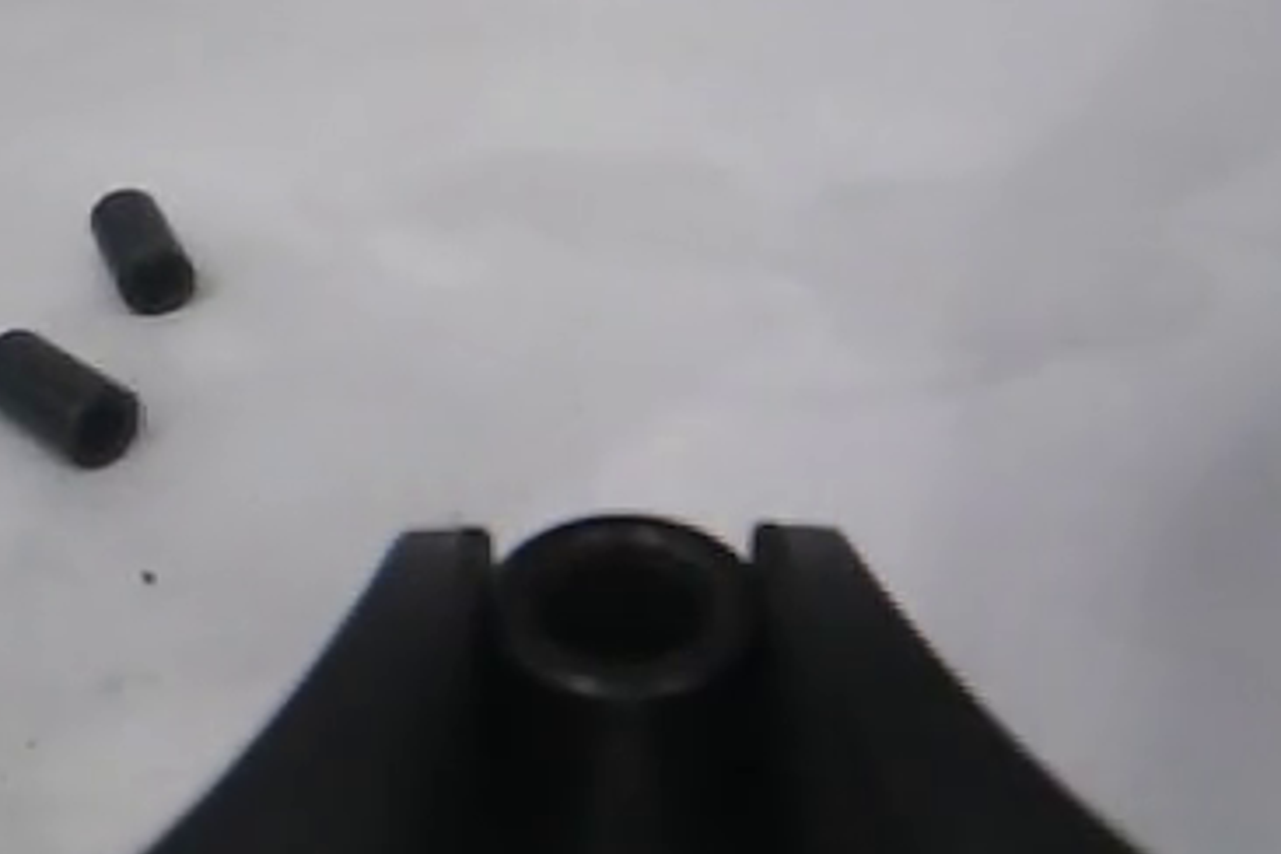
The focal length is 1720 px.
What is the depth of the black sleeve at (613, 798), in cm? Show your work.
Actual size ≈ 1.5 cm
Opposite edges: (498, 798), (750, 798)
Size in pixels = 750 - 498 = 252 px
Distance from the camera = focal length · actual size / size in pixels = 1720 · 1.5 / 252 = 10.2 cm
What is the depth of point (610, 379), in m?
0.378
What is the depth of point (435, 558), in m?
0.109
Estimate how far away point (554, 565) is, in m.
0.109
